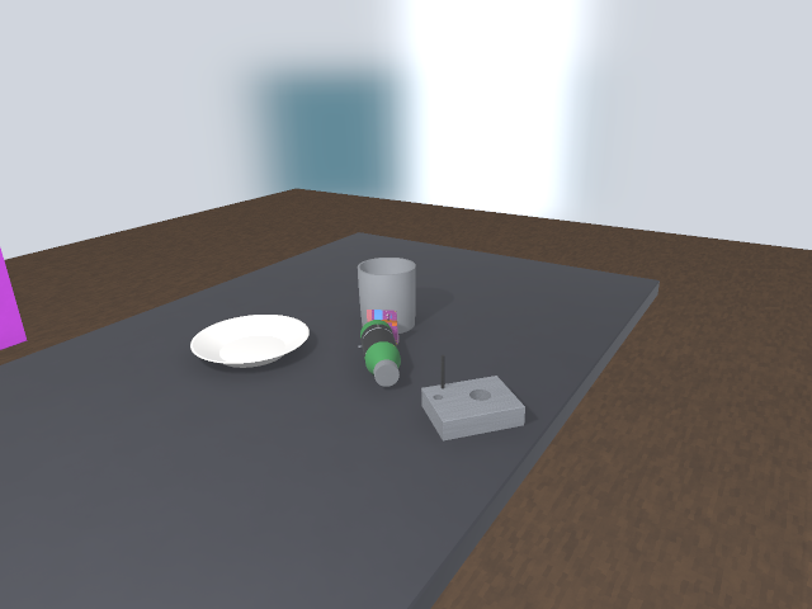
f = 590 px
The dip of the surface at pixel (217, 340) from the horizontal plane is 28°.
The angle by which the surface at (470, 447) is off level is 0°.
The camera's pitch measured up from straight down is 68°.
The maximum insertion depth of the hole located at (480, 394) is 0.011 metres.
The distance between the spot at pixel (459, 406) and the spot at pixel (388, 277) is 0.261 metres.
